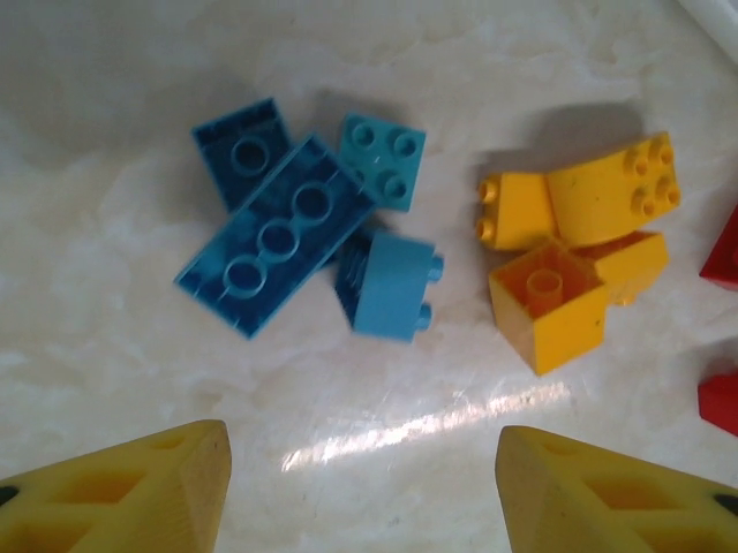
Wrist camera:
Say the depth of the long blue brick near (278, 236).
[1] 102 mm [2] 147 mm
2
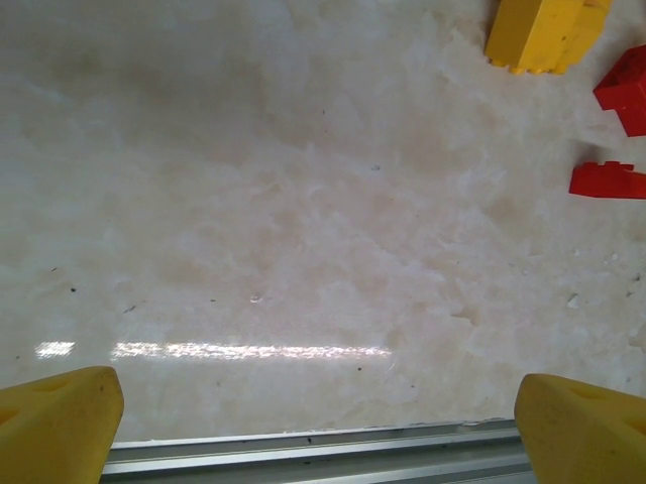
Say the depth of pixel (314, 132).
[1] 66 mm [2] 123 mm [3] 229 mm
3
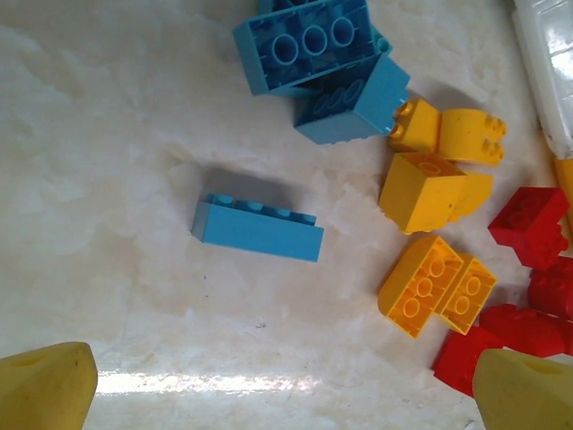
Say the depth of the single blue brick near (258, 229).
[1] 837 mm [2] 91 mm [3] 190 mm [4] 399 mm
3
